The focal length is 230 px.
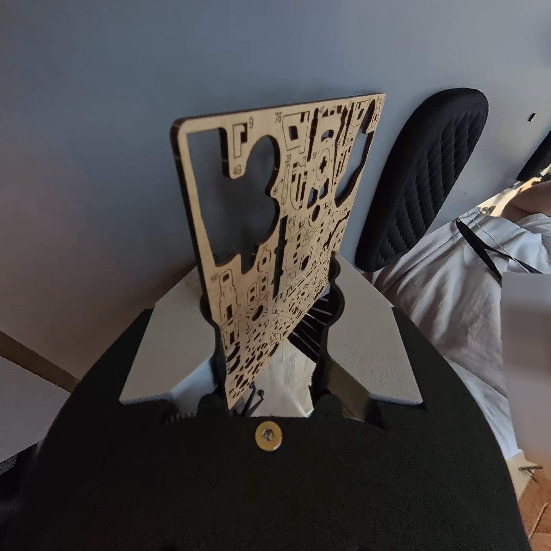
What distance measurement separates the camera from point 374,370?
0.221 ft

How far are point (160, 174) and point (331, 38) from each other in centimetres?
10.7

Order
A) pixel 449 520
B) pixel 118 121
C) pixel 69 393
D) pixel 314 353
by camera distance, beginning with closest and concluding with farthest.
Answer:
pixel 449 520 < pixel 118 121 < pixel 69 393 < pixel 314 353

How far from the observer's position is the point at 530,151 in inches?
16.88

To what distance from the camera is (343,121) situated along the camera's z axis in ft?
0.372

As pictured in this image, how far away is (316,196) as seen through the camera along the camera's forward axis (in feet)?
0.417

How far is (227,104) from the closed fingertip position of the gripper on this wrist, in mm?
82

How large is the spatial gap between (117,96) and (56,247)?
0.221 ft

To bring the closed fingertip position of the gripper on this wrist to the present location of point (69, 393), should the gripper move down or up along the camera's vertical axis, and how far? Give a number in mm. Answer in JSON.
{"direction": "down", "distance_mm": 96}

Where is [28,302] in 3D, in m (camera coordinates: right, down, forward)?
(-0.117, 0.013, 0.110)

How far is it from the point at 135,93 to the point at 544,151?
0.680 m

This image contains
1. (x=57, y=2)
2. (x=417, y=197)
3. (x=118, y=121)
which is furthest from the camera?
(x=417, y=197)

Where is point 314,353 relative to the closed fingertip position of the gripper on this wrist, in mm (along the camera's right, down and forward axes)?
(93, 200, 396)

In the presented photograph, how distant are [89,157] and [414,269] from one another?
516 mm

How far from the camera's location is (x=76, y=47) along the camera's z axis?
0.073 m

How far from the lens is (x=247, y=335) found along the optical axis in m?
0.132

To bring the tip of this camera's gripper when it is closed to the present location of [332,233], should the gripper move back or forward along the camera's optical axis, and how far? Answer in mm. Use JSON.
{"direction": "forward", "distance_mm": 29}

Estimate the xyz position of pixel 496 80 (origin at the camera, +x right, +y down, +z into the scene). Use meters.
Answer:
(0.212, -0.186, 0.221)

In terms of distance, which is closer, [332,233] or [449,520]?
[449,520]

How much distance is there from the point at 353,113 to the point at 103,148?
0.379 ft

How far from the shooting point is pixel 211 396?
2.39 inches

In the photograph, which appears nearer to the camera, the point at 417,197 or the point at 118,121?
the point at 118,121

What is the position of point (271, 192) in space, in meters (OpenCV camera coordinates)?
(-0.002, -0.033, 0.091)

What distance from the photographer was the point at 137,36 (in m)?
0.079

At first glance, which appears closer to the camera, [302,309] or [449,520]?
[449,520]

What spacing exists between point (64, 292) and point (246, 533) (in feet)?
0.431

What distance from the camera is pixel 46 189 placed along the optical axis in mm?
89
